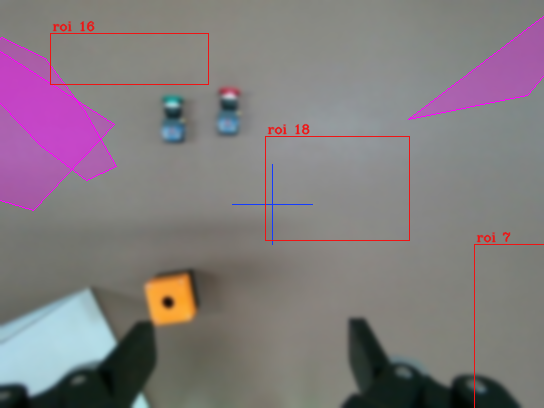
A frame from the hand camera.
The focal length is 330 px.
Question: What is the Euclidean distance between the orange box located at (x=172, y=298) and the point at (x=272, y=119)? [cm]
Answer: 36.7cm

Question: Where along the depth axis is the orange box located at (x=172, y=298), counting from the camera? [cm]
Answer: 58.1cm

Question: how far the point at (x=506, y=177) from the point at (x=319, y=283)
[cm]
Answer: 40.0cm

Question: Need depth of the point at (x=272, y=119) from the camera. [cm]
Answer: 60.3cm

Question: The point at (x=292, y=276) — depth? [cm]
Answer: 63.7cm

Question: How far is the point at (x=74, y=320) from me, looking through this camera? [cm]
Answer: 56.6cm

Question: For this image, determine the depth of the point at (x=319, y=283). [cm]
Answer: 63.7cm

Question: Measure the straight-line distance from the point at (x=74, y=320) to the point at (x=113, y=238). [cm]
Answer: 15.8cm

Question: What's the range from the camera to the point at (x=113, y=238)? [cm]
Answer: 63.6cm

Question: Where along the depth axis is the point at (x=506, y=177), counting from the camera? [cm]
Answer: 60.4cm

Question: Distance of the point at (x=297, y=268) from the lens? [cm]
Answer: 63.5cm

